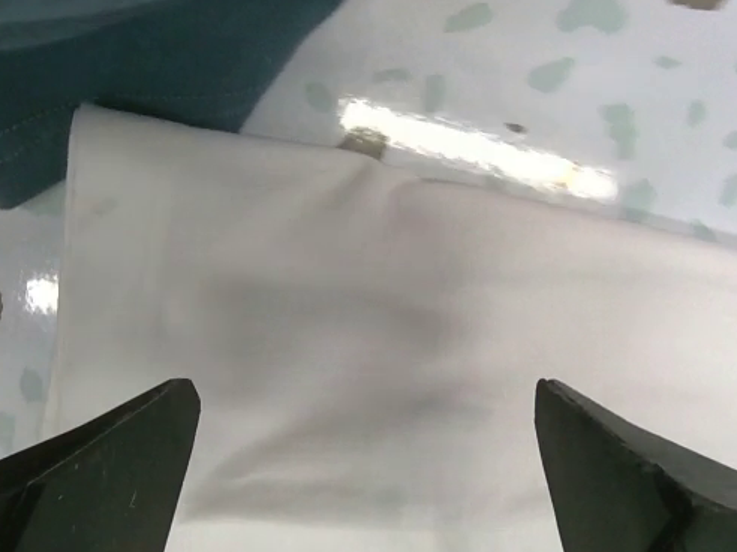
Which is nearer to us in this shot, the dark grey-blue t-shirt @ (102, 66) or the cream-white t-shirt @ (430, 334)?
the dark grey-blue t-shirt
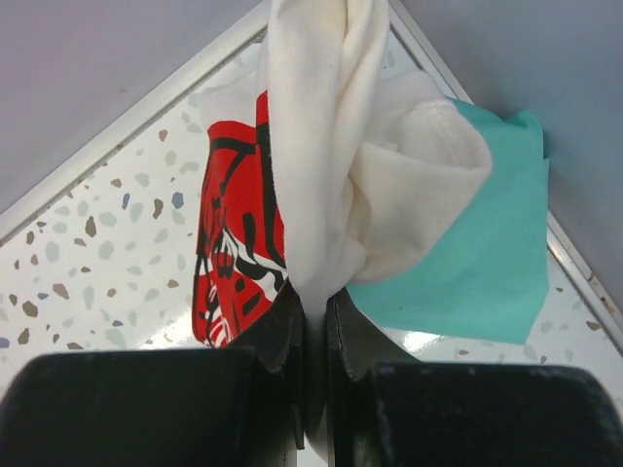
Which is nearer to us in this shot, pixel (384, 145) or pixel (514, 118)?
pixel (384, 145)
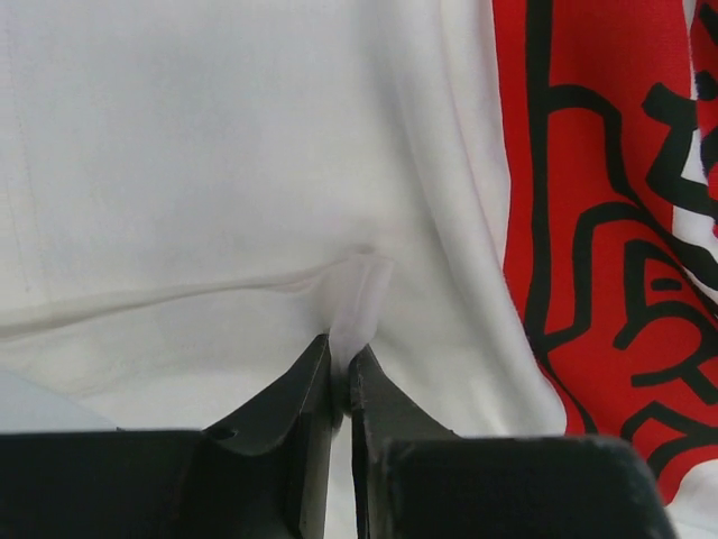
Which is nearer to us in this shot, the cream-white t-shirt @ (168, 168) or pixel (657, 93)?
pixel (657, 93)
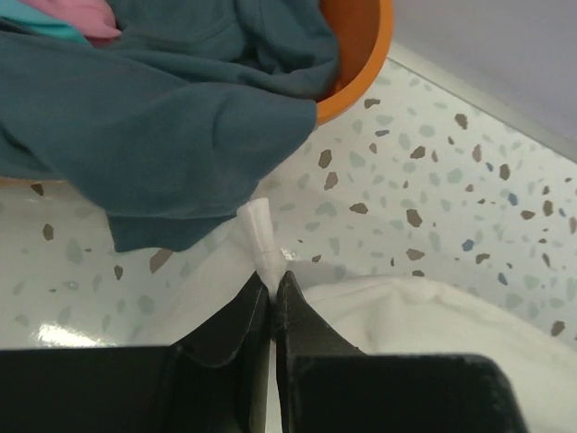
Which is nearer to us in this shot, the dark grey-blue t-shirt @ (160, 132) or pixel (149, 304)?
the dark grey-blue t-shirt @ (160, 132)
